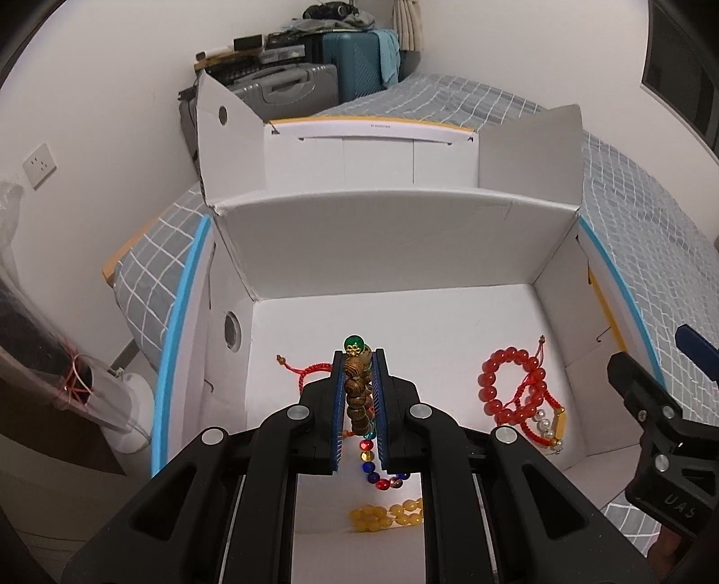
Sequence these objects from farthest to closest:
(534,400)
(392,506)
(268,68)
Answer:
(268,68) → (534,400) → (392,506)

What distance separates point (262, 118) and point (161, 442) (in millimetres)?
709

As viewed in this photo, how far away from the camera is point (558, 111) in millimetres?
196

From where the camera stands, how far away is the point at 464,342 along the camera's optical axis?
10.02 inches

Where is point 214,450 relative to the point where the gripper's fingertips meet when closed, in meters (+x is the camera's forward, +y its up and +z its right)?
(-0.074, -0.005, -0.037)

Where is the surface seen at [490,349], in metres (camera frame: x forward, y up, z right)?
(0.250, -0.053, 0.132)

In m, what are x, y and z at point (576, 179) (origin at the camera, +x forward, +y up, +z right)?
(0.200, 0.120, 0.226)

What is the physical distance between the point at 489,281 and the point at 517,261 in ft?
0.135

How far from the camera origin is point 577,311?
0.717ft

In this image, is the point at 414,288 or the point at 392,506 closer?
the point at 392,506

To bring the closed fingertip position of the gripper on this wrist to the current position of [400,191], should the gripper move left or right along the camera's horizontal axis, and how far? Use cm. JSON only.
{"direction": "right", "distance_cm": 3.0}

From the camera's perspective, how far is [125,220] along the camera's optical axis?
590 mm

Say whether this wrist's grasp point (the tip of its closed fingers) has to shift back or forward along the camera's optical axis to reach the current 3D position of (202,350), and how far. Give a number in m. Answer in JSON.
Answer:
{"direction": "forward", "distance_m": 0.020}

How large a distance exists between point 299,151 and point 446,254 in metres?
0.273

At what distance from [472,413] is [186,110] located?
87.9 centimetres

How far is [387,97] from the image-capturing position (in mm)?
734

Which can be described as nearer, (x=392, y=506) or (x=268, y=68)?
(x=392, y=506)

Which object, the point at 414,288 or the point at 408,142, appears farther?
the point at 408,142

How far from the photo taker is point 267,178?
37.6 cm

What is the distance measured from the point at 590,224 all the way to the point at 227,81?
0.811 m

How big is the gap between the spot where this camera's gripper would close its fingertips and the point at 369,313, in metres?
0.141

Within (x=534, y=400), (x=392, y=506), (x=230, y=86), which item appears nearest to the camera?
(x=392, y=506)

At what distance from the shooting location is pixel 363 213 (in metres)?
0.201

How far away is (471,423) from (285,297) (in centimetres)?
21.5

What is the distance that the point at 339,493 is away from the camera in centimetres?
17.8

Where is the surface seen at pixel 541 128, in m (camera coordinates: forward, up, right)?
(0.234, 0.203, 0.222)

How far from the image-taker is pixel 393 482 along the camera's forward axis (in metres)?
0.182
